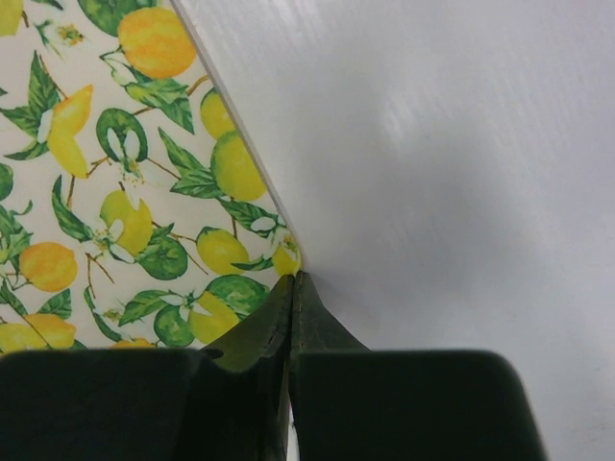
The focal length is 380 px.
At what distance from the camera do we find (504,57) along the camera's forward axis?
116 mm

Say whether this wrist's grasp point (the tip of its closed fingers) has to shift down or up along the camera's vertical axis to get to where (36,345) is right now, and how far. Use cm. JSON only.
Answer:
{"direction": "down", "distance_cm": 2.9}

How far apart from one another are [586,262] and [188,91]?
154mm

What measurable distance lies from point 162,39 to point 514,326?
0.166m

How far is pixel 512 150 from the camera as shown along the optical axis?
0.415 feet

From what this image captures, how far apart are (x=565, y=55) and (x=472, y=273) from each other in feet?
0.254

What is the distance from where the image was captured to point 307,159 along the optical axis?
132 mm

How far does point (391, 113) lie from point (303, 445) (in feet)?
0.377

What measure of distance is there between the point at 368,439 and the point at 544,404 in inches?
6.99

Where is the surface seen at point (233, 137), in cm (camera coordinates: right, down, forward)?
(-2.6, -3.3, 13.1)

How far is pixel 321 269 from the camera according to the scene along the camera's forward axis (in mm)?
147

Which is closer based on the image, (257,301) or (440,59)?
(440,59)

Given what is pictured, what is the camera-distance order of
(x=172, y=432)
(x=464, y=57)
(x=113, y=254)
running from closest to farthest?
(x=172, y=432), (x=464, y=57), (x=113, y=254)

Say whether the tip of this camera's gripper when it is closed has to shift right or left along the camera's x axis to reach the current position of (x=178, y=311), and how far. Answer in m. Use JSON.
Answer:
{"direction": "left", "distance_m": 0.049}

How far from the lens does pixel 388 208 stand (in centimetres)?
13.8

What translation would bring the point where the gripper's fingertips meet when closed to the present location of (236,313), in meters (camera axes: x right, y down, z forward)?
(-0.024, 0.014, 0.006)

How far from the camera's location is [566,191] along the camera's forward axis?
0.130 metres

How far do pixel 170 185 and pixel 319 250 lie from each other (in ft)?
0.196

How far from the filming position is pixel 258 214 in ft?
0.462

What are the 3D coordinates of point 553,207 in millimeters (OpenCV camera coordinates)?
(86, -9, 132)

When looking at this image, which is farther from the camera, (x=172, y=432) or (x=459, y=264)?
(x=459, y=264)

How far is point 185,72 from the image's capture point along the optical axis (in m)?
0.124

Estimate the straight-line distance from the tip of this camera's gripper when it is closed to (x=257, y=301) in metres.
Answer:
0.018

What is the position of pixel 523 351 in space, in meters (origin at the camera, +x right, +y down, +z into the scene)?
(0.088, 0.049, 0.155)

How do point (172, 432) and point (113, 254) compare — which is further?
point (113, 254)

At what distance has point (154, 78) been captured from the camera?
0.125 metres

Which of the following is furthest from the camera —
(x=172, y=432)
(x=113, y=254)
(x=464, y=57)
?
(x=113, y=254)
